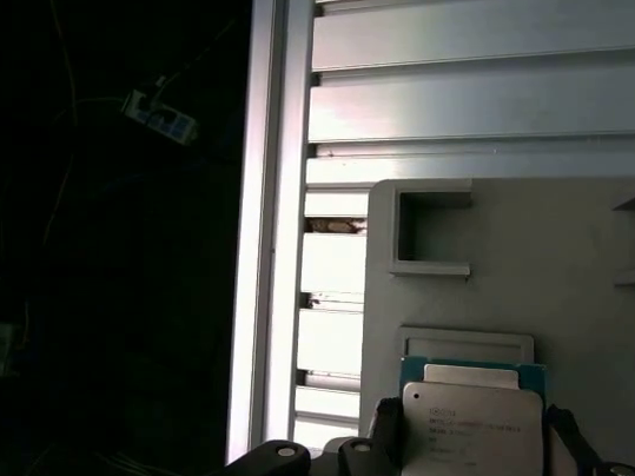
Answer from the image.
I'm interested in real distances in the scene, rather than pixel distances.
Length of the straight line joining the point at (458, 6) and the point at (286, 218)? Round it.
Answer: The real-world distance between the point at (458, 6) and the point at (286, 218) is approximately 14 cm.
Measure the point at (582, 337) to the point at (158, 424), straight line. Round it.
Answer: The direct distance between the point at (582, 337) and the point at (158, 424) works out to 115 cm.
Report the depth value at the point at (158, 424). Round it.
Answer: The point at (158, 424) is at a depth of 114 cm.
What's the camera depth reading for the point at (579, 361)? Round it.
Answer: The point at (579, 361) appears at a camera distance of 20 cm.
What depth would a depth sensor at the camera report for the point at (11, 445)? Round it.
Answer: In this image, the depth of the point at (11, 445) is roughly 126 cm.
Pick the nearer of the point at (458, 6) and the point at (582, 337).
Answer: Of the point at (458, 6) and the point at (582, 337), the shallower in depth is the point at (582, 337).
